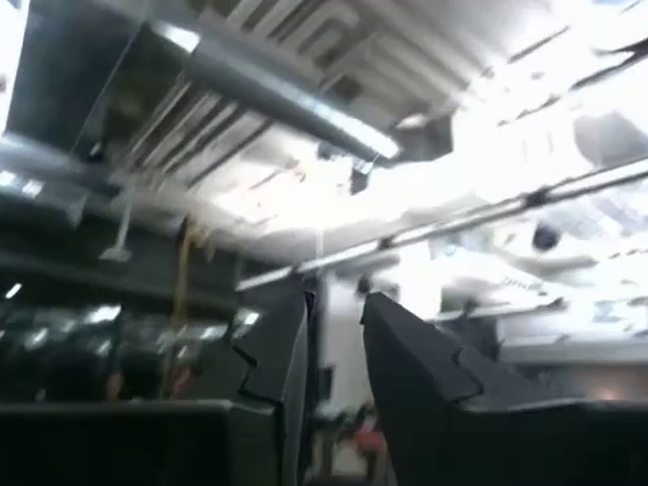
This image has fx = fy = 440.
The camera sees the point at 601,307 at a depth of 4.88 m.
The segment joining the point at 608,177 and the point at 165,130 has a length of 3.05 m.
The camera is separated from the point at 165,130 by 3.01 m.
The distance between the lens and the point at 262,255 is 5.06 m.
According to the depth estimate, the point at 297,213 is 4.13 m from the camera.
